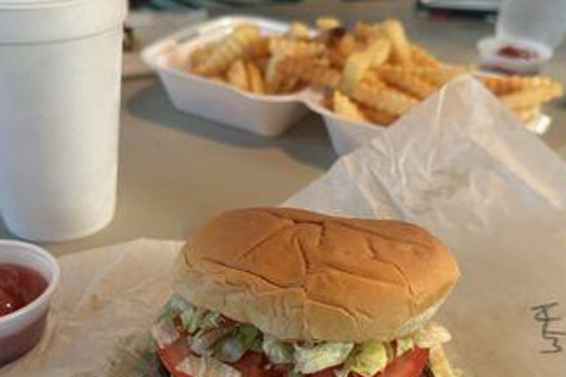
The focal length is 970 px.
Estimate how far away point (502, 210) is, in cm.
49.8
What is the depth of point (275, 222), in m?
0.407
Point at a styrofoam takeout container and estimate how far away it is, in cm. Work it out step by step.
Pixel: (250, 103)
Opposite edges: (142, 58), (544, 131)
Apparent span = √((544 − 142)² + (131 − 58)²) = 409 px
Actual span ≈ 26.2 cm
Depth = focal length × actual span ÷ apparent span = 970 × 26.2 ÷ 409 = 62.1 cm
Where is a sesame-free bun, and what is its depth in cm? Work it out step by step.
Pixel: (315, 274)
Opposite edges: (175, 264), (455, 281)
Apparent span = √((455 − 175)² + (281 − 264)²) = 281 px
Actual span ≈ 11.1 cm
Depth = focal length × actual span ÷ apparent span = 970 × 11.1 ÷ 281 = 38.3 cm
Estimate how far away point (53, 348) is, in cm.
43.8
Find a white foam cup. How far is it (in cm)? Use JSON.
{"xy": [37, 79], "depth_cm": 43.7}
